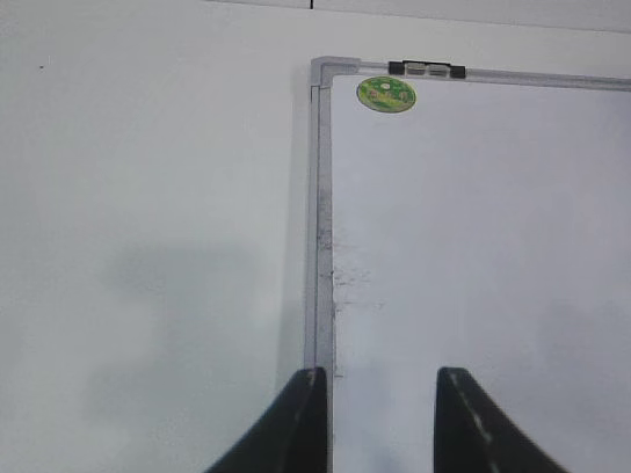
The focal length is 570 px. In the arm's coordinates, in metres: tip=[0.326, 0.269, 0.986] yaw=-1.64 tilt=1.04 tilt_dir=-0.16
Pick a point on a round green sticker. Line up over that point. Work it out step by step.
Round green sticker: at (385, 93)
Going straight down, the gripper lands: below the picture
Gap right in the picture ≈ 0.036 m
Gap up in the picture ≈ 0.369 m
Picture right, in the arm's axes = (cos(yaw), sin(yaw)) = (cos(-1.64), sin(-1.64)) = (-0.069, -0.998)
Picture up, in the arm's axes = (-sin(yaw), cos(yaw)) = (0.998, -0.069)
Move = gap right × picture right + gap up × picture up = 0.036 × (-0.069, -0.998) + 0.369 × (0.998, -0.069) = (0.366, -0.061) m
Goal = tip + move = (0.326, 0.269) + (0.366, -0.061) = (0.692, 0.208) m
Distance to move = √(0.366² + (-0.061)²) = 0.371 m
Already lined up (within 0.02 m)? 0.371 ≥ 0.02, so no
